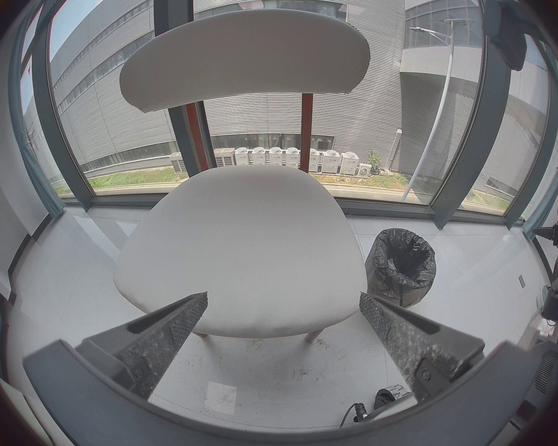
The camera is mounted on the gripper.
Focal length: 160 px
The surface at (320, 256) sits 21.9cm from the camera.
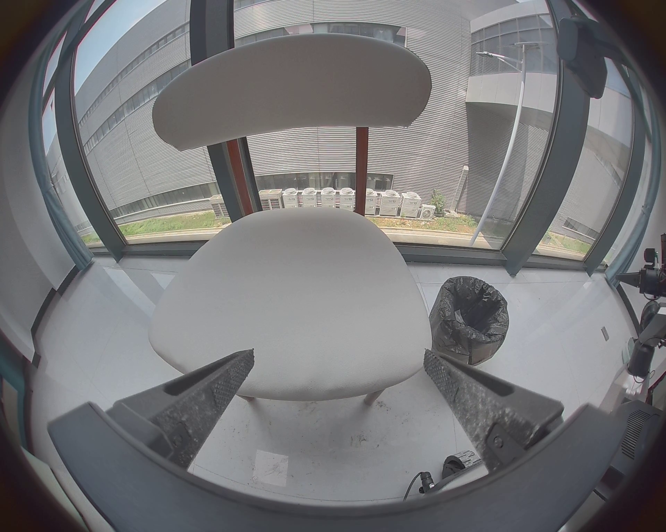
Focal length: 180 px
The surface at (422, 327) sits 20.3cm from the camera.
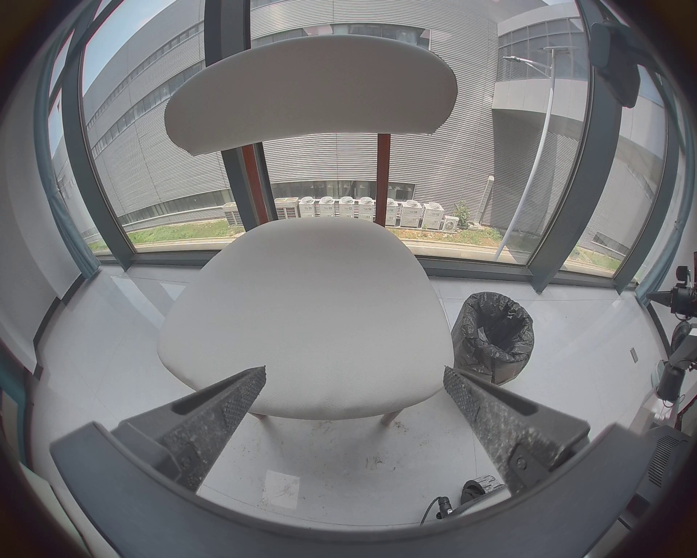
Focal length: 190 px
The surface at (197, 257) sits 94.4cm from the camera.
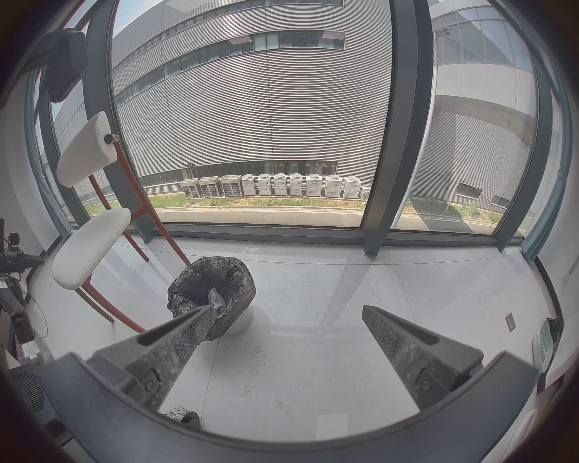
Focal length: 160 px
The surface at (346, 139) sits 57.9cm from the camera.
